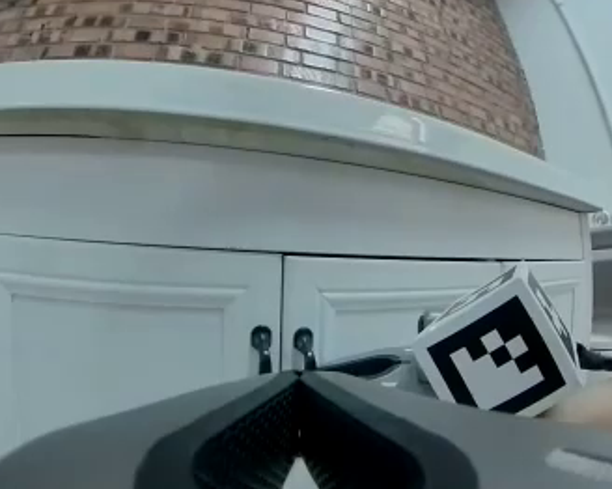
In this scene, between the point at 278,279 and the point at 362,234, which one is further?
the point at 362,234

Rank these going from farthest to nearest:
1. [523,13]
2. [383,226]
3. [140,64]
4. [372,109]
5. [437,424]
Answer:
[523,13], [383,226], [372,109], [140,64], [437,424]

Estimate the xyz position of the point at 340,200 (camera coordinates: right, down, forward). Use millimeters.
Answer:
(33, -42, 268)

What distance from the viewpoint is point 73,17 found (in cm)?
57.3

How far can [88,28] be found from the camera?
1.940 feet

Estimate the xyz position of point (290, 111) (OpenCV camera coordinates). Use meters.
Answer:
(-0.013, -0.108, 0.213)

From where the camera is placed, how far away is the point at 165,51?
668 millimetres

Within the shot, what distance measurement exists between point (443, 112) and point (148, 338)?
3.937 ft

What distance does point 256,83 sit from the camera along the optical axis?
207 mm

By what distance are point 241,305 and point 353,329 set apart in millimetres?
106

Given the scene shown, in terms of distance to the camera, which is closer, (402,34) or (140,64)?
(140,64)

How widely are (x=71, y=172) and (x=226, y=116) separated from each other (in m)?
0.144

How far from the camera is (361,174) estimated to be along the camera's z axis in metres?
0.277

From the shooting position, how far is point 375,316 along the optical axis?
0.873ft

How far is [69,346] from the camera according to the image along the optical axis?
0.604ft

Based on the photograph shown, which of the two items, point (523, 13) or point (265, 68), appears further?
point (523, 13)

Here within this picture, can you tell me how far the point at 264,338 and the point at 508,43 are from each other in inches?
85.04

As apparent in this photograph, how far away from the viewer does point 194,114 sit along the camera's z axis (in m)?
0.190

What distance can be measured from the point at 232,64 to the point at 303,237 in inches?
29.32

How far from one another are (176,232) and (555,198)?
526 mm

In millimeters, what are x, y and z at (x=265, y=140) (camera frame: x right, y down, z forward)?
(-34, -89, 230)

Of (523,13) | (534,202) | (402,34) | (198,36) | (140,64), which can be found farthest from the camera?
(523,13)

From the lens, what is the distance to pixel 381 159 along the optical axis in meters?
0.266
